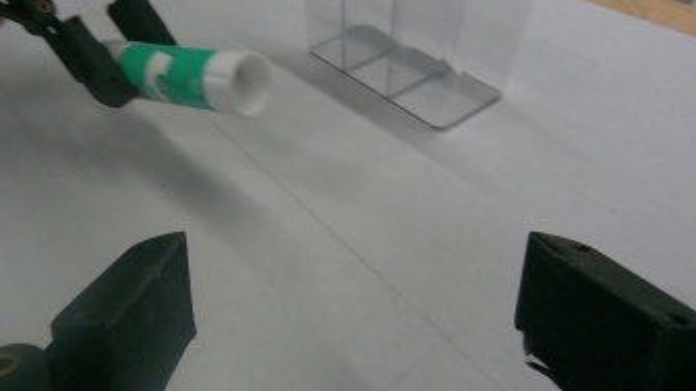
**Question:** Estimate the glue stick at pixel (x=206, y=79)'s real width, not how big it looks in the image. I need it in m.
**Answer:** 0.022 m.

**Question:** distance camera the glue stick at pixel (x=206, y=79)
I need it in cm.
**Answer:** 17.5 cm.

